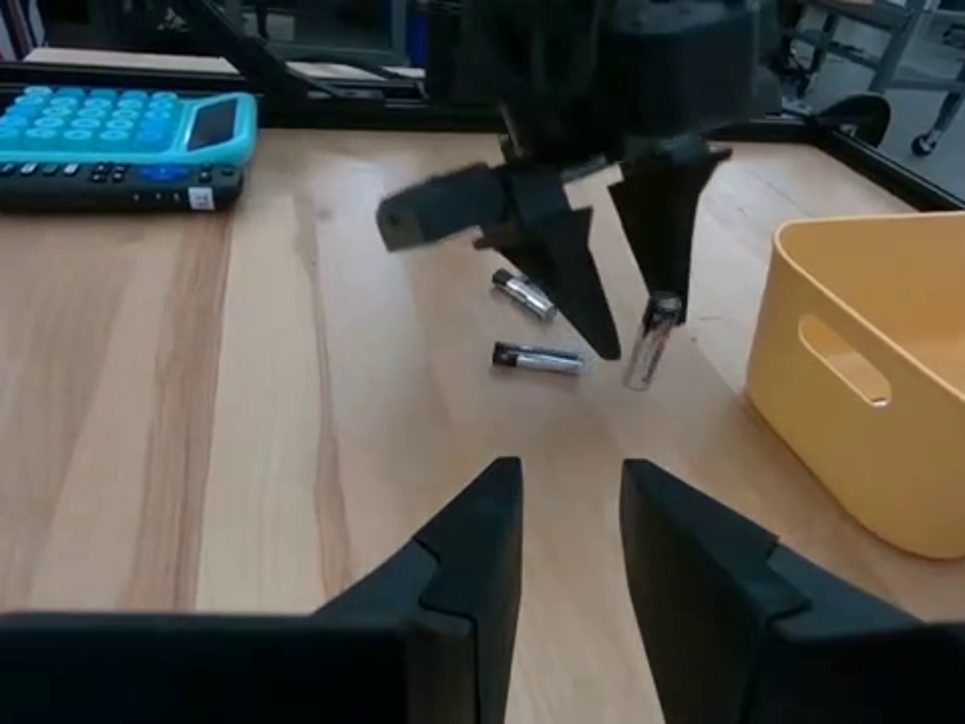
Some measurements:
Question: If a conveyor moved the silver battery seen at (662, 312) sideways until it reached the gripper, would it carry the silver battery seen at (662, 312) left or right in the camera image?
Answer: left

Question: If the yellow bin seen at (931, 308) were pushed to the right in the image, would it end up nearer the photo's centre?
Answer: no

